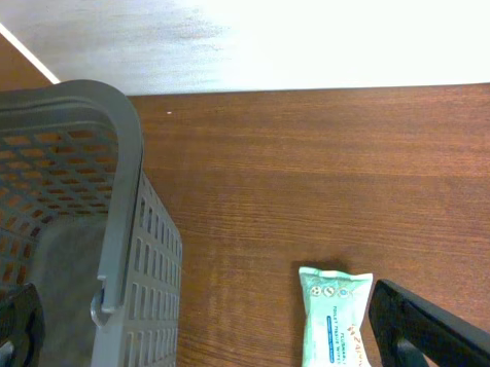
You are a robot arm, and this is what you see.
The correct sideways move for the gripper to line up with the green packet at pixel <336, 290> is to the right.
To line up with the grey basket at pixel <13, 182>, the gripper should sidestep left.
The green packet at pixel <336, 290> is the target; the vertical direction the grey basket at pixel <13, 182> needs to travel in the image is down.
